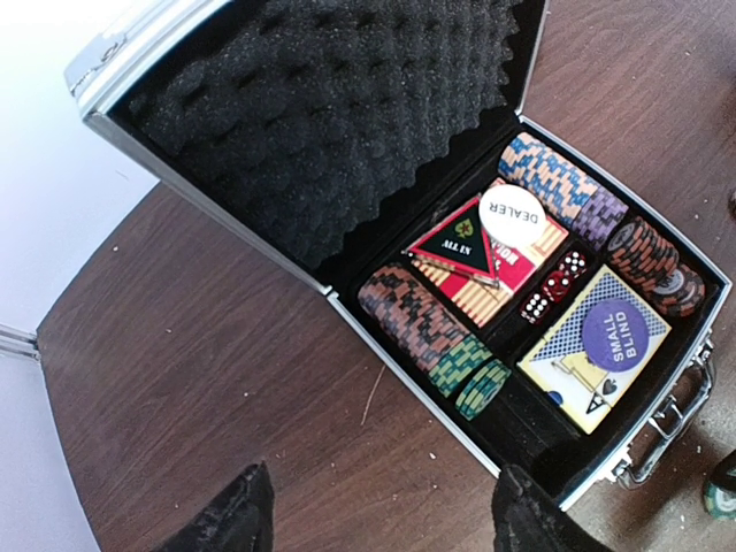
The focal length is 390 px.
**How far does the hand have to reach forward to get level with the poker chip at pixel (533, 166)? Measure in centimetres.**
Roughly 19.5 cm

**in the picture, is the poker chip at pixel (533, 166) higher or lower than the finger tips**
Higher

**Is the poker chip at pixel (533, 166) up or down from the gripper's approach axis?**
Up

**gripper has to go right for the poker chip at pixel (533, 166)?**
Yep

